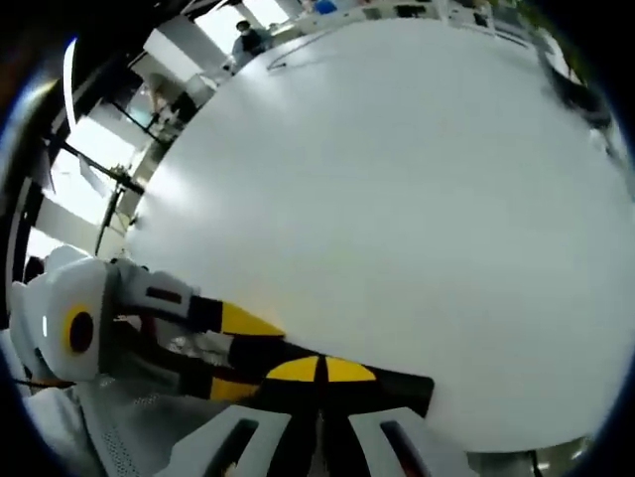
Measured from the camera, the closer of point (x=195, y=146) and point (x=460, y=347) is point (x=460, y=347).
The camera is separated from point (x=395, y=96) by 7 in.
Looking through the camera, point (x=274, y=335) is about 6 in away.
From the lens, point (x=482, y=238) is about 5 in away.
Point (x=460, y=347) lies at a distance from point (x=371, y=112) of about 10 in.
